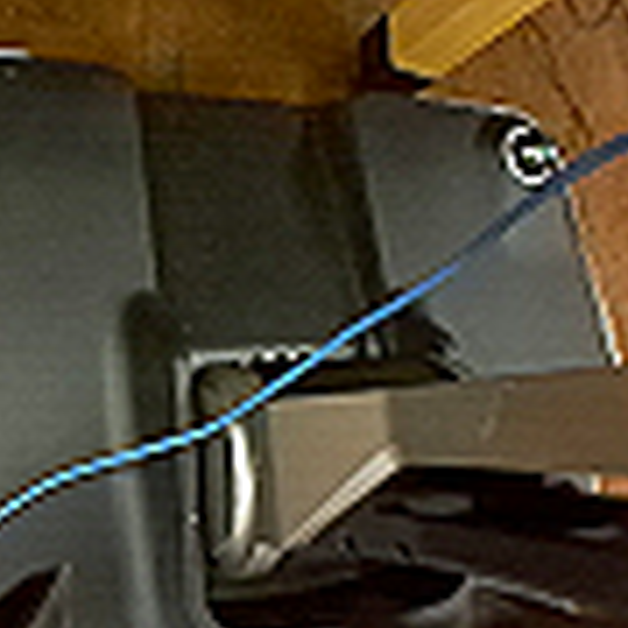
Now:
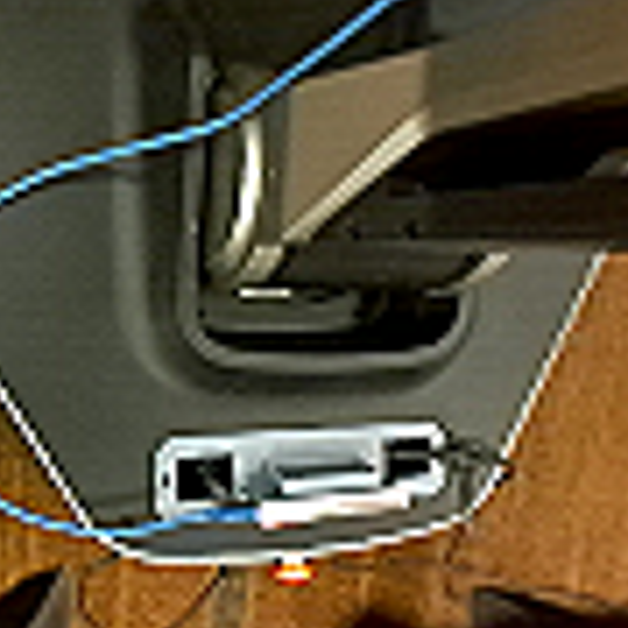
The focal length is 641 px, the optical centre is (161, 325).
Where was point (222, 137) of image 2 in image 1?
[212, 440]
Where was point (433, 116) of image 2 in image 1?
[402, 453]
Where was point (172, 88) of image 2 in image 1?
[160, 389]
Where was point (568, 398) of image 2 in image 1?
hidden
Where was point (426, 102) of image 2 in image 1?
[393, 440]
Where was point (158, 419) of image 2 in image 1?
out of view
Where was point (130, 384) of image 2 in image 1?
out of view
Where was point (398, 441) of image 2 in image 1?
out of view
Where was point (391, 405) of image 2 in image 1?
out of view
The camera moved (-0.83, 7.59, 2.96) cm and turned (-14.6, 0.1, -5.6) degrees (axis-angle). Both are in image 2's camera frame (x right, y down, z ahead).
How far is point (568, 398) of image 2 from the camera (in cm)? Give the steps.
In image 1: hidden, so can't triangulate
Estimated depth ≈ 96.2 cm
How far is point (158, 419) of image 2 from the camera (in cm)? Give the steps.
In image 1: out of view, so can't triangulate
Estimated depth ≈ 40.7 cm
